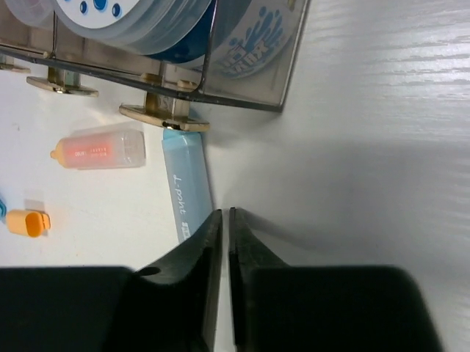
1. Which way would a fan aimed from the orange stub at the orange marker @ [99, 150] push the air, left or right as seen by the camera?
Right.
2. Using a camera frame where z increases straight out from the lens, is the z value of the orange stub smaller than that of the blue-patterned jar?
No.
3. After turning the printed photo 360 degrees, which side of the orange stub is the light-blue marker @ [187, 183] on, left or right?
Right.
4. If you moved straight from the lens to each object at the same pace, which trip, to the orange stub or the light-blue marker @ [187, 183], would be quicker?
The light-blue marker.
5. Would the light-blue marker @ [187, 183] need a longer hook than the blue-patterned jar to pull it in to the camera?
Yes.
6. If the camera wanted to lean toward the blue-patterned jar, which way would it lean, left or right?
Left.
